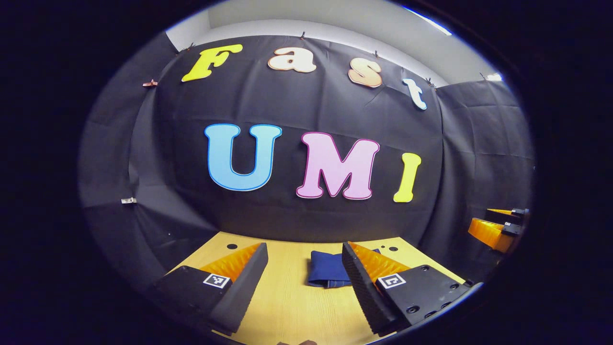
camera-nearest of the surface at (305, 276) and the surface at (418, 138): surface at (305, 276)
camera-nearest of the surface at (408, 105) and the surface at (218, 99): surface at (218, 99)
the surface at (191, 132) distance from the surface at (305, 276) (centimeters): 82.2
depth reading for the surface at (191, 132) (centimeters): 52.4
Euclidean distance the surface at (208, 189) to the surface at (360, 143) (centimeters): 72.1
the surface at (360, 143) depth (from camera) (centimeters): 62.6
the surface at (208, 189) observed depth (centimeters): 58.7
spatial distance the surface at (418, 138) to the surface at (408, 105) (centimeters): 22.6
